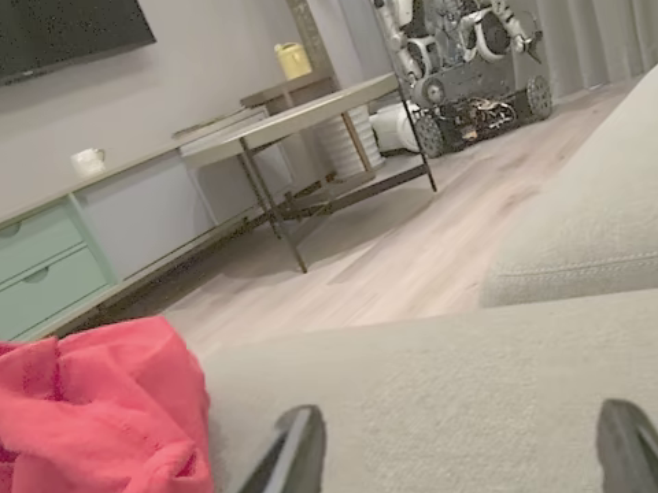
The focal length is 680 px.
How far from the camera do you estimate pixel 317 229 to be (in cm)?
287.0

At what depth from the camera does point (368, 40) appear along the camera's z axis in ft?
13.540

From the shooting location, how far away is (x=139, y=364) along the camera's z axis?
0.368m

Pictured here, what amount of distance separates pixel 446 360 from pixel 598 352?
98mm

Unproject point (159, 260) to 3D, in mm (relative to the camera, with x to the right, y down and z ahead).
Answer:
(-591, 64, 2581)

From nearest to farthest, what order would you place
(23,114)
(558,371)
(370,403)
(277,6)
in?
1. (558,371)
2. (370,403)
3. (23,114)
4. (277,6)

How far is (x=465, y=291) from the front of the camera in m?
1.553

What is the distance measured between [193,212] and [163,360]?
7.910 ft

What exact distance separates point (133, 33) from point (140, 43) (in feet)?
0.133

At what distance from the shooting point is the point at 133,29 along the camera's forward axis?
3052 mm

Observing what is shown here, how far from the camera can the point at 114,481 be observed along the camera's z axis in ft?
0.983

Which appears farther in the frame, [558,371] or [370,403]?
[370,403]

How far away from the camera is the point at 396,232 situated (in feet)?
7.646

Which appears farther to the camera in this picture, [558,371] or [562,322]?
[562,322]

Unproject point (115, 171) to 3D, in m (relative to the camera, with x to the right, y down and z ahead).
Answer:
(-0.697, -0.234, 2.498)

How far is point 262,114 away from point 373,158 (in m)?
0.755

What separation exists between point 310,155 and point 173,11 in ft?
2.935

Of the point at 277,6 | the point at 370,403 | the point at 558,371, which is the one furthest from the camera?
the point at 277,6

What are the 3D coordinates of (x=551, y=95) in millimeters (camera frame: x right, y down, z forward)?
(1199, -817, 3684)

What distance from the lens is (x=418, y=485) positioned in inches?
11.14

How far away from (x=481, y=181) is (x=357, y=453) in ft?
7.683

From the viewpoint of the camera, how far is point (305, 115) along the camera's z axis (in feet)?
7.241
